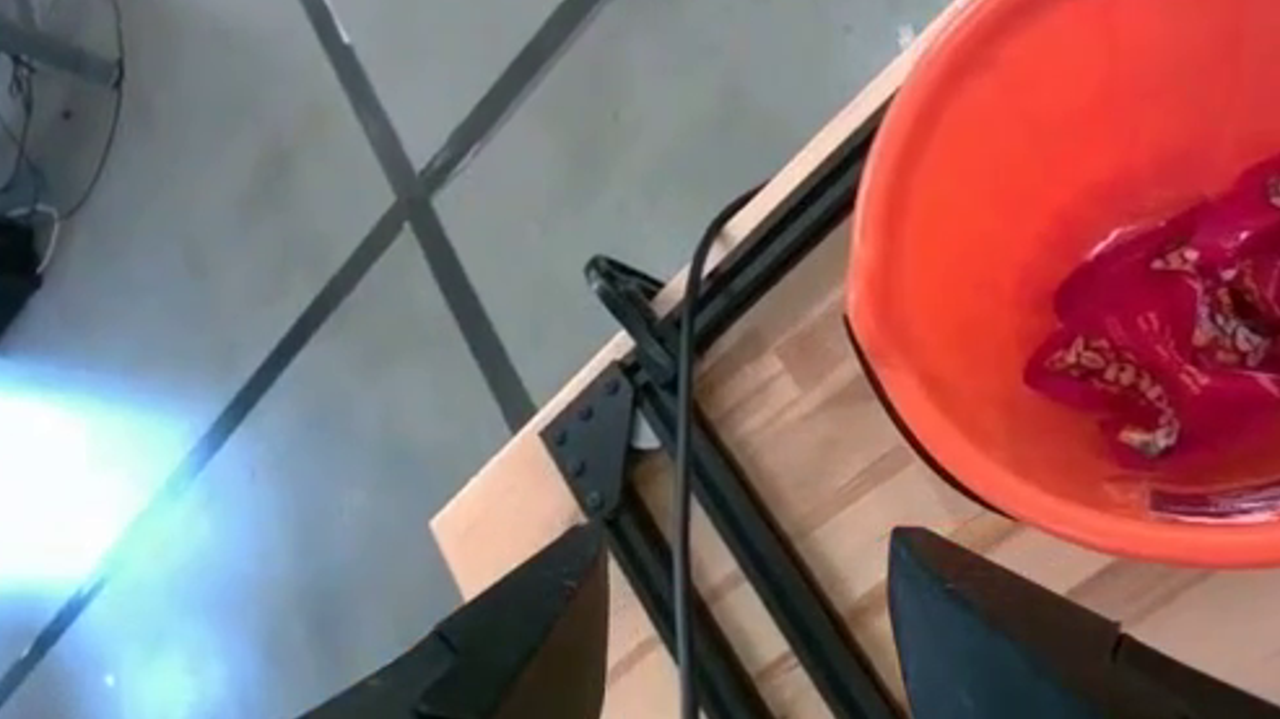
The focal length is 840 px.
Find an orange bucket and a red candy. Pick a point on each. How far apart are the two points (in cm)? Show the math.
Orange bucket: at (1148, 60), depth ≈ 24.7 cm
Red candy: at (1213, 304), depth ≈ 27.8 cm
Difference across the image ≈ 7.9 cm
Depth difference = 27.8 − 24.7 = 3.1 cm
Distance = √(difference across the image² + depth difference²) = √(7.9² + 3.1²) = 8.5 cm
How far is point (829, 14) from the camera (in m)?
1.319
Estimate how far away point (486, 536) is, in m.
0.489
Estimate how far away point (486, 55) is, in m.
1.727
